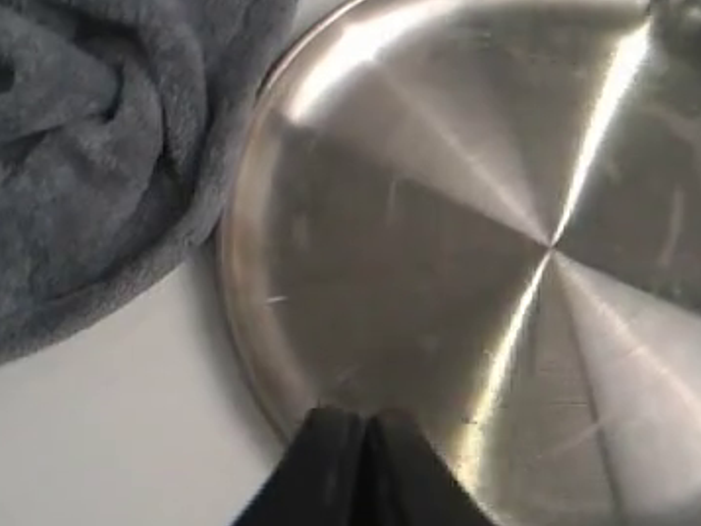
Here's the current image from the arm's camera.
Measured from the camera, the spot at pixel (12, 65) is 13 in away.
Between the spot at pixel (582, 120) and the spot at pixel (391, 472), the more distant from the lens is the spot at pixel (582, 120).
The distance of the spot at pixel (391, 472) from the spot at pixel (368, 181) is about 12 in.
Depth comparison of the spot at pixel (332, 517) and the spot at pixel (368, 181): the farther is the spot at pixel (368, 181).
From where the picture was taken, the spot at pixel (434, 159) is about 16 in away.
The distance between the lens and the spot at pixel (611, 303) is 15 in.
